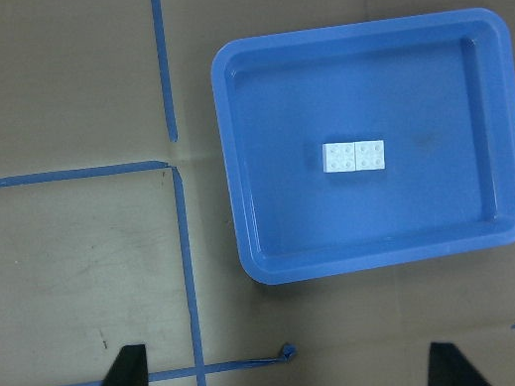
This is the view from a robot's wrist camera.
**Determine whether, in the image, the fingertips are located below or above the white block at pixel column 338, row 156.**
Below

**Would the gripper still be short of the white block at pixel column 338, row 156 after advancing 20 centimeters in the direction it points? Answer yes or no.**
Yes

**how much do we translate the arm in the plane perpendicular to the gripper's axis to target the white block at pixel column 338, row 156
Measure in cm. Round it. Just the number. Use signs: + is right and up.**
[+8, +5]

